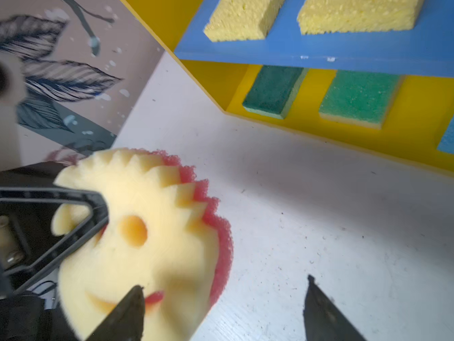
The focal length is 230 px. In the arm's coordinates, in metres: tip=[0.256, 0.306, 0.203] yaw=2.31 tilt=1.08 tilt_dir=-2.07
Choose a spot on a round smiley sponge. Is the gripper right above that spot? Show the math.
Round smiley sponge: at (163, 244)
Where the gripper would land: (319, 304)
Offset right in the image ≈ -0.020 m
Offset up in the image ≈ 0.018 m
Image right, in the arm's axes = (cos(yaw), sin(yaw)) = (cos(2.31), sin(2.31)) = (-0.674, 0.739)
Image up, in the arm's axes = (-sin(yaw), cos(yaw)) = (-0.739, -0.674)
Move = offset right × image right + offset up × image up = -0.020 × (-0.674, 0.739) + 0.018 × (-0.739, -0.674) = (0.000, -0.027) m
Goal = tip + move = (0.256, 0.306) + (0.000, -0.027) = (0.256, 0.279) m
Length of the move = √(0.000² + (-0.027)²) = 0.027 m
Lined up (within 0.02 m)? 0.027 ≥ 0.02, so no
